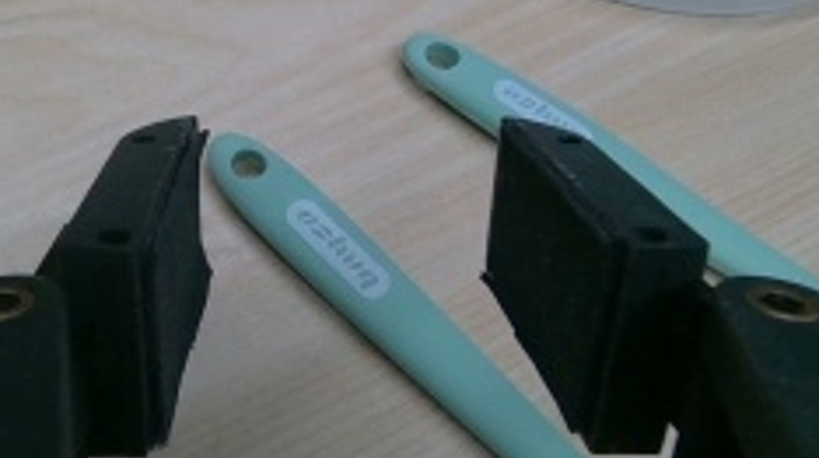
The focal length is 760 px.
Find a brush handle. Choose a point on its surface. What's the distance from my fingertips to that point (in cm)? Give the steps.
Where the fingertips would meet: at (334, 149), depth ~ 10.8 cm
Brush handle: at (281, 208), depth ~ 14.7 cm
Ahead = object depth - fingertip depth = 14.7 - 10.8 = 3.9 cm
Right of the fingertips ~ -0.8 cm
Down from the fingertips ~ 1.0 cm
Total distance = sqrt(ahead**2 + right**2 + down**2) = sqrt(3.9**2 + (-0.8)**2 + 1.0**2) = 4.1 cm
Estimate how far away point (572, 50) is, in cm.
19.1
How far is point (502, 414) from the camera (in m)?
0.14
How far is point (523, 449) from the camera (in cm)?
13.4
